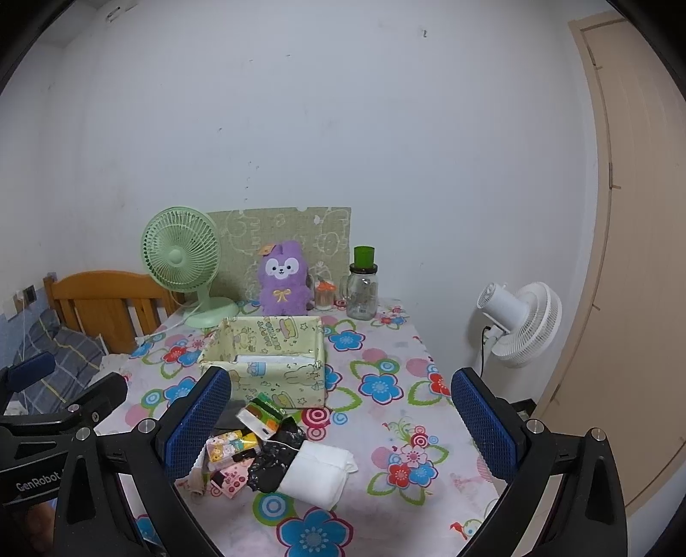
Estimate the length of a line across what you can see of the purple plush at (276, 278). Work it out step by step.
Actual size ≈ 12.9 cm
Edge pixels: (259, 280), (306, 277)
Apparent size = √((306 - 259)² + (280 - 277)²) = 47 px
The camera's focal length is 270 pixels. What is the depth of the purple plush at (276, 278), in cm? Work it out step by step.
Distance = focal length × actual size / apparent size = 270 × 12.9 / 47 = 74.1 cm
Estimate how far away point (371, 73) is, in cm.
56.5
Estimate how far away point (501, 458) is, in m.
0.061
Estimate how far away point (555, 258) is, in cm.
80.4
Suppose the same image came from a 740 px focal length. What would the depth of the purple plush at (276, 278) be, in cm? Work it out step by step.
Distance = focal length × actual size / apparent size = 740 × 12.9 / 47 = 203.1 cm
